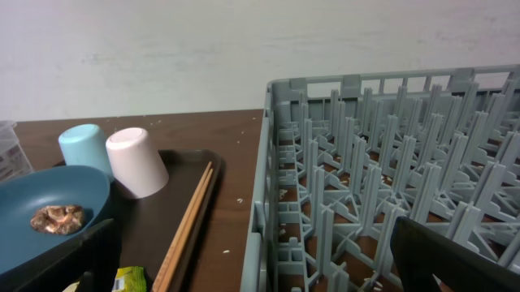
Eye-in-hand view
How far must the fingertips go to be at the bowl @ (63, 185)?
[A] 145 mm [B] 88 mm [C] 388 mm [D] 237 mm
C
